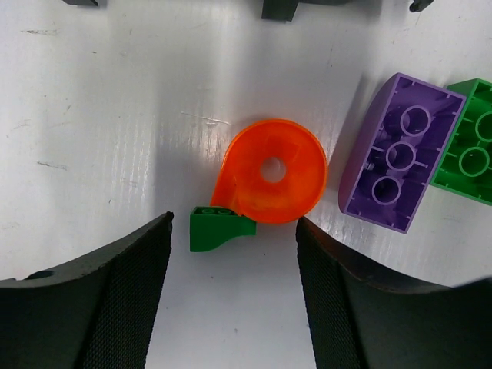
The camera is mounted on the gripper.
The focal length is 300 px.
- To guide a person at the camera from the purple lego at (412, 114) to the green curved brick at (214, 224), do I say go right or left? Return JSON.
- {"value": "left"}
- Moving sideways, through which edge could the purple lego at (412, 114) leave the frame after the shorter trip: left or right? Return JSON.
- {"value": "right"}
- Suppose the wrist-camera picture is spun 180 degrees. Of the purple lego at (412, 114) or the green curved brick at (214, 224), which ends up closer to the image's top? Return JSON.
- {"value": "the green curved brick"}
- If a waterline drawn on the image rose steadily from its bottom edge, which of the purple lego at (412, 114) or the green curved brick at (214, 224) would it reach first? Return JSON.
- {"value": "the green curved brick"}
